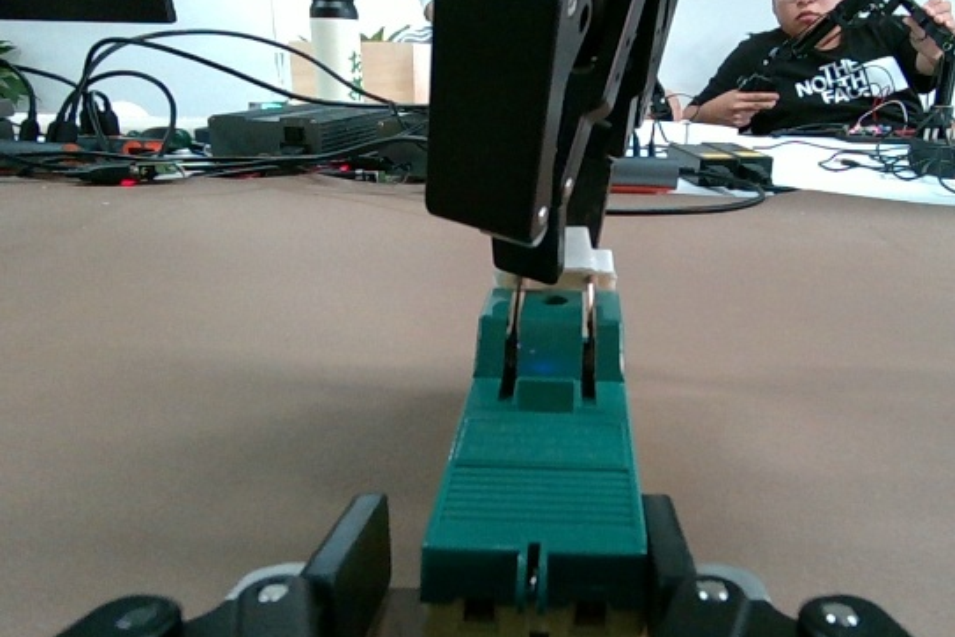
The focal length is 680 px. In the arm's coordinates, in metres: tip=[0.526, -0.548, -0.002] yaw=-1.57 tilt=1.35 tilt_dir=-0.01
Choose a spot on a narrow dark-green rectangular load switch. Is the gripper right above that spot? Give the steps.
Narrow dark-green rectangular load switch: at (533, 470)
Where the gripper would land: (525, 551)
Offset right in the picture: about 0.002 m
Offset up in the picture: about -0.004 m
Picture right, in the arm's axes = (cos(yaw), sin(yaw)) = (cos(-1.57), sin(-1.57)) = (0.001, -1.000)
Picture up, in the arm's axes = (-sin(yaw), cos(yaw)) = (1.000, 0.001)
Move = offset right * picture right + offset up * picture up = 0.002 * (0.001, -1.000) + (-0.004) * (1.000, 0.001) = (-0.004, -0.002) m
Goal = tip + move = (0.526, -0.548) + (-0.004, -0.002) = (0.522, -0.550) m
Distance to move = sqrt((-0.004)^2 + (-0.002)^2) = 0.004 m
Lined up (within 0.02 m)? 0.004 < 0.02, so yes
